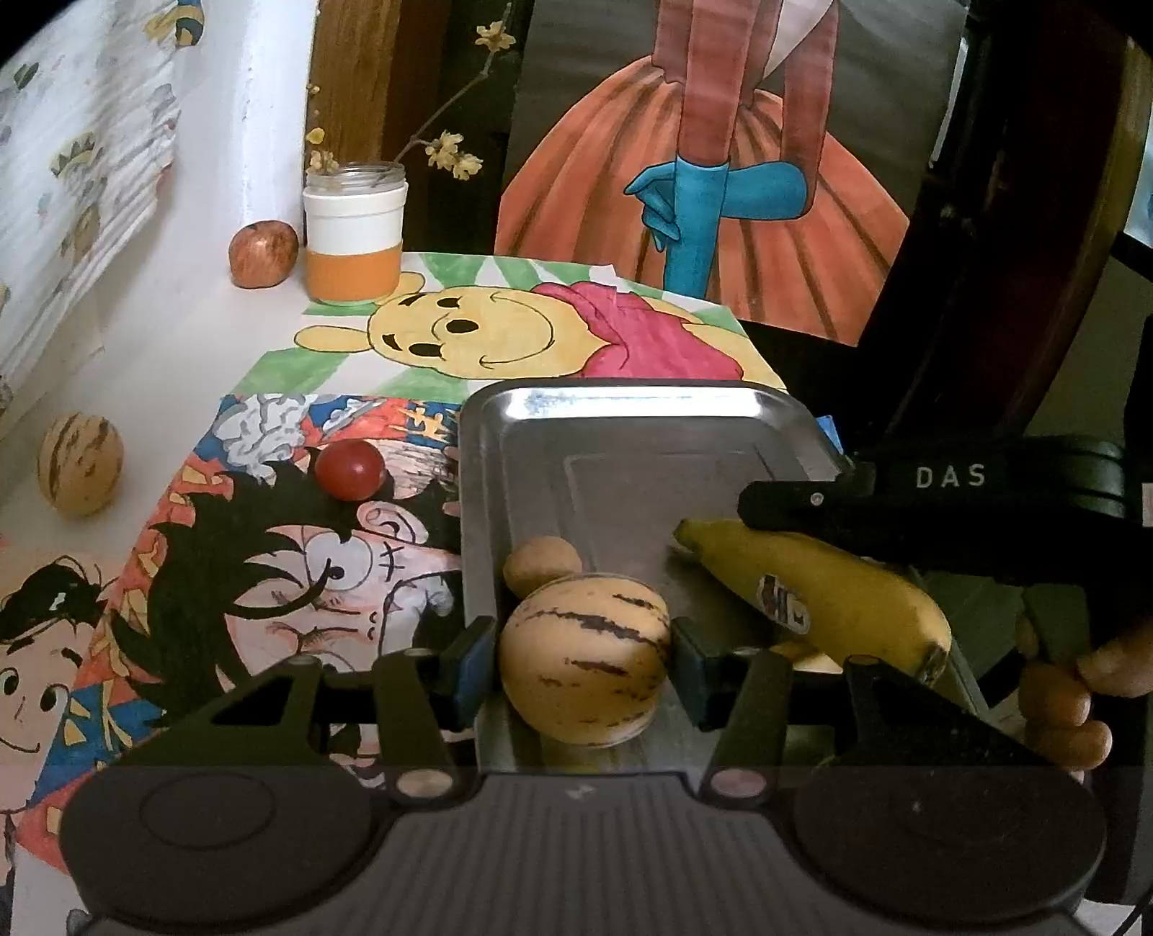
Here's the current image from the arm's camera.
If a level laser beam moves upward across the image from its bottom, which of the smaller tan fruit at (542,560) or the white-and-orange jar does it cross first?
the smaller tan fruit
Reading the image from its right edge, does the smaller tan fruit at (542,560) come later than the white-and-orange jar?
no
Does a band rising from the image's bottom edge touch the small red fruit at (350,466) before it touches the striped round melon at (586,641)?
no
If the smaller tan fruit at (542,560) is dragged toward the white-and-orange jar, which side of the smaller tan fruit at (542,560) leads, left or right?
left
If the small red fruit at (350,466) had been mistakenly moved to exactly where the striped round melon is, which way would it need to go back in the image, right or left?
left
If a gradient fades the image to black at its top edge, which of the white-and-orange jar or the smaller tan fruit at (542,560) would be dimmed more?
the white-and-orange jar
